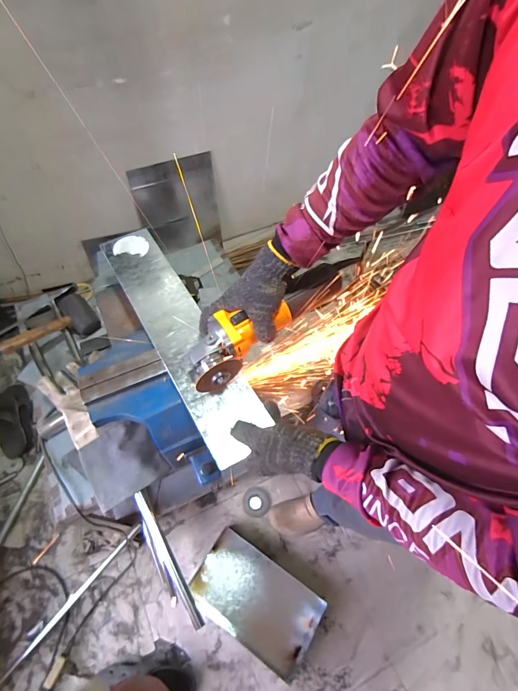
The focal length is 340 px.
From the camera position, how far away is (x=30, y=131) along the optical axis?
1.09 meters

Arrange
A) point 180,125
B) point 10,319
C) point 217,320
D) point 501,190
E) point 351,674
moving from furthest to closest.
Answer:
point 10,319 > point 180,125 > point 351,674 > point 217,320 > point 501,190

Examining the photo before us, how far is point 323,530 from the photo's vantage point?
1116 millimetres

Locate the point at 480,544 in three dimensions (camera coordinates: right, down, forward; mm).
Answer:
(183, 167, 288)

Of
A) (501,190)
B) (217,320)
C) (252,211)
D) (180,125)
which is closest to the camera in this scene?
(501,190)

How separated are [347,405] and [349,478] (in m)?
0.12

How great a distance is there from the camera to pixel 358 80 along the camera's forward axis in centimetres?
151.0

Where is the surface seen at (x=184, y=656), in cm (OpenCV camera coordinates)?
(-21.2, 87.7, 90.4)

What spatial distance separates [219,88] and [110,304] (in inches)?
41.63

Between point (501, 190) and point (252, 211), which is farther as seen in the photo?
point (252, 211)

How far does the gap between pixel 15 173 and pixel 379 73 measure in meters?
1.51

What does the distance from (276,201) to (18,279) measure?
127.9 cm

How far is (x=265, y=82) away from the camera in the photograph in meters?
1.37

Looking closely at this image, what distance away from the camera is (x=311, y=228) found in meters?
0.44

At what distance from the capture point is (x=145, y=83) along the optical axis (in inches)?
45.39

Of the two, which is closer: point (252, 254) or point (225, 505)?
point (225, 505)

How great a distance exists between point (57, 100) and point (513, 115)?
51.56 inches

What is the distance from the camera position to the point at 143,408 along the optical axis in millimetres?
517

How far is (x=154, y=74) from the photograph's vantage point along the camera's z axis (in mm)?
1139

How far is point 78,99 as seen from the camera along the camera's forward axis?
3.606ft

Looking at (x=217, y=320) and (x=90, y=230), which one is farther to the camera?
(x=90, y=230)

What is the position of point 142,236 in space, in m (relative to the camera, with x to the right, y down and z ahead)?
(-0.236, -0.217, 0.685)

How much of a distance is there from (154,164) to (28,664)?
1.69 m
